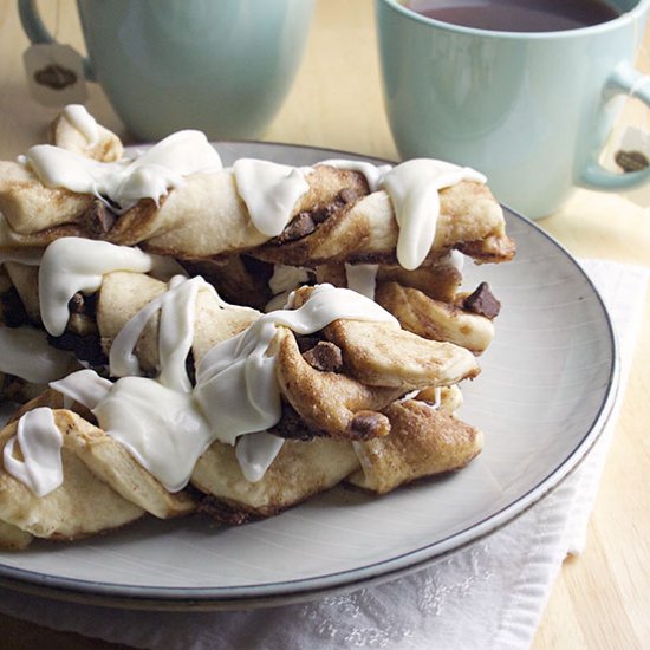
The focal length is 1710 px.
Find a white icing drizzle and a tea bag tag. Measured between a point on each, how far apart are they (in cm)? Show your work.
White icing drizzle: at (220, 395), depth ≈ 48.0 cm
Tea bag tag: at (54, 75), depth ≈ 77.8 cm
Difference in the image plane ≈ 16.3 cm
Depth difference = 77.8 − 48.0 = 29.8 cm
Total distance = √(difference in the image plane² + depth difference²) = √(16.3² + 29.8²) = 34.0 cm
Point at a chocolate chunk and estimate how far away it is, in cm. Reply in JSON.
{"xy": [293, 426], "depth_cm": 47.9}
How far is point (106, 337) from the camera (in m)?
0.52
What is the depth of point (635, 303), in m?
0.66
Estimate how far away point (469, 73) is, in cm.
67.7
